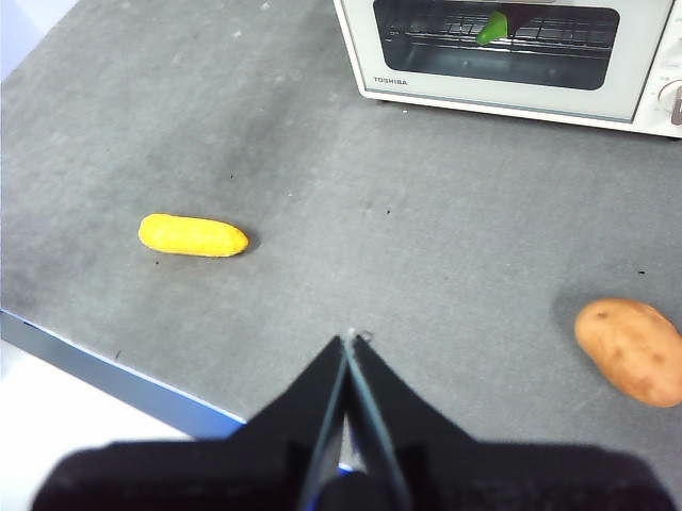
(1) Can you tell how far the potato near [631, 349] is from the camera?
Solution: roughly 35.8 centimetres
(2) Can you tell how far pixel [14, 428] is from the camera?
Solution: roughly 51.0 centimetres
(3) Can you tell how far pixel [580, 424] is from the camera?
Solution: roughly 39.1 centimetres
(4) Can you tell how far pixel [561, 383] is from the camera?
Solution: roughly 40.8 centimetres
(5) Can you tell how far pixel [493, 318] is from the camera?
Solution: roughly 44.8 centimetres
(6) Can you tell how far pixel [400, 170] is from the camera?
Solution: roughly 55.6 centimetres
